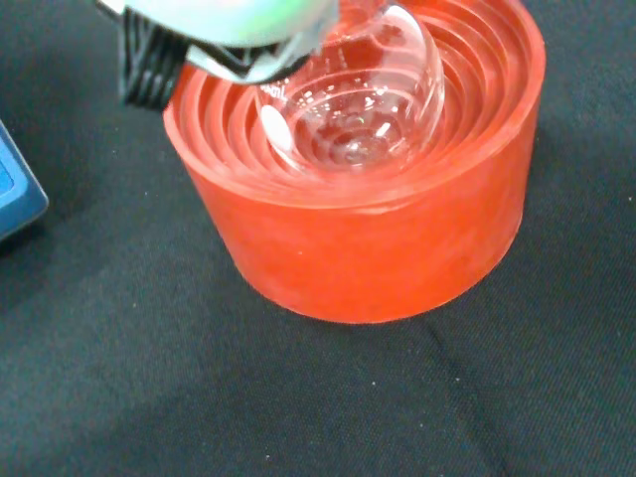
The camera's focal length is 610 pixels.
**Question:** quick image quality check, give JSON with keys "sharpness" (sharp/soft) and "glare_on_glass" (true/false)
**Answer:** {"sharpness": "soft", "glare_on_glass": true}

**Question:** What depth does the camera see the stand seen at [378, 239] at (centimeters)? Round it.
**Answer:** 13 centimeters

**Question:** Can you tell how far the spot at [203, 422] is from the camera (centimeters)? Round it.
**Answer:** 15 centimeters

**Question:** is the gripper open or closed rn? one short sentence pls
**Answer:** Can't tell for sure, since only part of the gripper shows at the top edge and it's blurry.

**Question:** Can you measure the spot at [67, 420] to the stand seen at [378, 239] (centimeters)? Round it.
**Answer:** 10 centimeters

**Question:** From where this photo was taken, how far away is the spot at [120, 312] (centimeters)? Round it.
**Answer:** 18 centimeters

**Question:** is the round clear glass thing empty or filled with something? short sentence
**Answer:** It looks empty.

